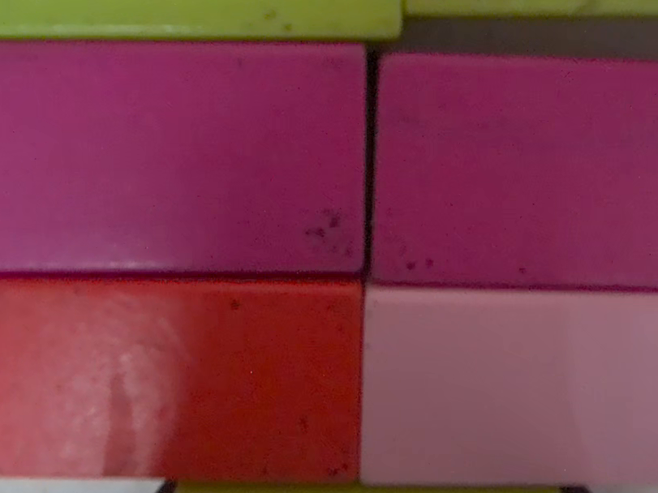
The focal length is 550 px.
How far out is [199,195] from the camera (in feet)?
0.23

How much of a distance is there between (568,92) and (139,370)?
0.07 m

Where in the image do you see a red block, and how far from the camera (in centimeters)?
[142,376], 8.0 centimeters

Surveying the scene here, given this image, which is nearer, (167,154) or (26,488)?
(167,154)

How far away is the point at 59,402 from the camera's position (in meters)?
0.08

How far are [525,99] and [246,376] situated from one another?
0.05 m

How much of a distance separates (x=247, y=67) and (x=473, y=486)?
0.07m

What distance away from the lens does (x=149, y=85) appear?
68 mm

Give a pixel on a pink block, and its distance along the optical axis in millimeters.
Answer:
[563,383], 79 millimeters

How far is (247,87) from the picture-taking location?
6.7 cm

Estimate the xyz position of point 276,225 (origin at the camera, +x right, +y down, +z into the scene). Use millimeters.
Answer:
(-7, -3, 73)

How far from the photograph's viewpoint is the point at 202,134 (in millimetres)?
69

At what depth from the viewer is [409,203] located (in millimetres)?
72

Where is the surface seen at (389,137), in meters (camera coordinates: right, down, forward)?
(0.008, -0.013, 0.069)

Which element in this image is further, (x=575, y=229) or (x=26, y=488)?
(x=26, y=488)

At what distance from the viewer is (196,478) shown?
0.09 metres

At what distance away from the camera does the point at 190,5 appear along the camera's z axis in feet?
0.21
